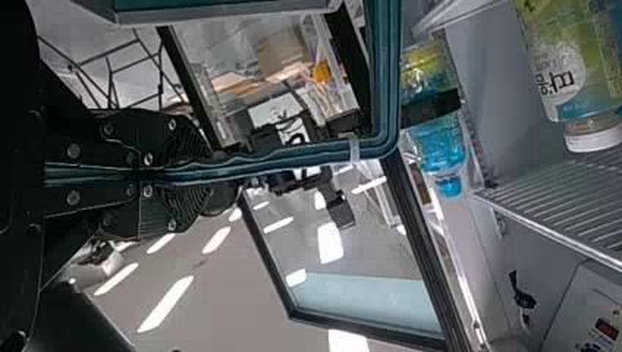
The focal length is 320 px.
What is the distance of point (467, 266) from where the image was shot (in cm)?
57.4

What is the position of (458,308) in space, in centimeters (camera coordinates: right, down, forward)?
(28.2, 25.7, 60.5)

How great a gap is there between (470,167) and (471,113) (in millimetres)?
92

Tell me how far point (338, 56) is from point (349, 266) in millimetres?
490

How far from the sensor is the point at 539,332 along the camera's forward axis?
0.600m

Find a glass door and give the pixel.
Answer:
(358,311)

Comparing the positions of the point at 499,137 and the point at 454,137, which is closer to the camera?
the point at 454,137

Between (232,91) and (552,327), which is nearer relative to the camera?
(552,327)

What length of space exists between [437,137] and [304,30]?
0.391 metres

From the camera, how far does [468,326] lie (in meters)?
0.621

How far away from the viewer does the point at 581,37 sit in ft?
0.838

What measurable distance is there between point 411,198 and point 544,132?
0.813 ft

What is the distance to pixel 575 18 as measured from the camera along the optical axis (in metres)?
0.254

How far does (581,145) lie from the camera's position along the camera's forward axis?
0.287 meters

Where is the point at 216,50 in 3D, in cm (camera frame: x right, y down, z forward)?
(-24.8, -32.5, 82.9)

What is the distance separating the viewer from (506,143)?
0.536 m

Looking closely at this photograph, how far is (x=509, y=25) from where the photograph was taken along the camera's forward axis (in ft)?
1.651

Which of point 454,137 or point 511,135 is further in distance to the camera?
point 511,135
